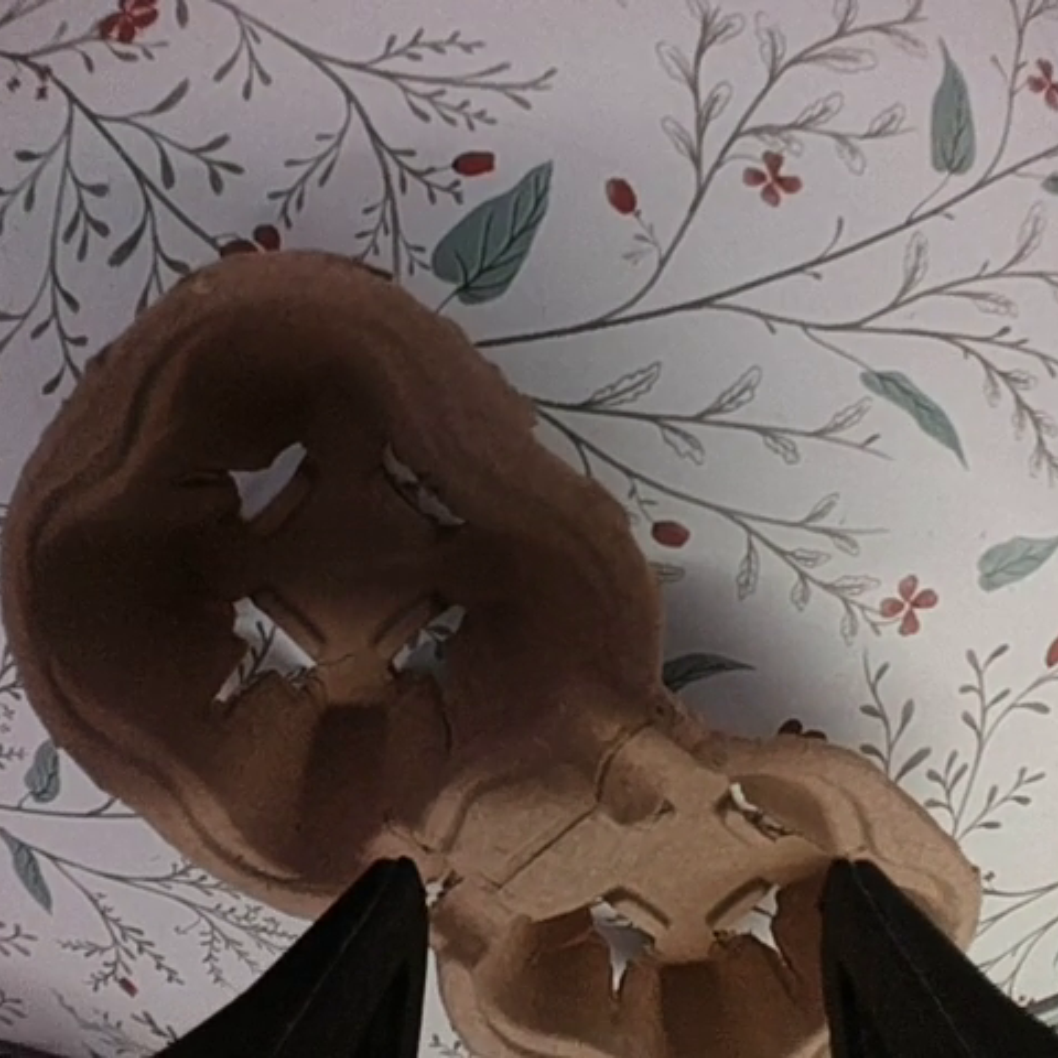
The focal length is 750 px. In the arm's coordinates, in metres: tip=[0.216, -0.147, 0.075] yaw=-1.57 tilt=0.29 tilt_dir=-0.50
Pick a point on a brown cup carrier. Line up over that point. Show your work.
Brown cup carrier: at (543, 781)
Going straight down, the gripper lands at: (600, 792)
Gap right in the image ≈ -0.009 m
Gap up in the image ≈ 0.003 m
Image right, in the arm's axes = (cos(yaw), sin(yaw)) = (cos(-1.57), sin(-1.57)) = (0.001, -1.000)
Image up, in the arm's axes = (-sin(yaw), cos(yaw)) = (1.000, 0.001)
Move = gap right × image right + gap up × image up = -0.009 × (0.001, -1.000) + 0.003 × (1.000, 0.001) = (0.003, 0.009) m
New position = tip + move = (0.216, -0.147) + (0.003, 0.009) = (0.219, -0.138) m
Length of the move = √(0.003² + 0.009²) = 0.009 m
Lined up before the move (within 0.02 m)? 0.009 < 0.02, so yes
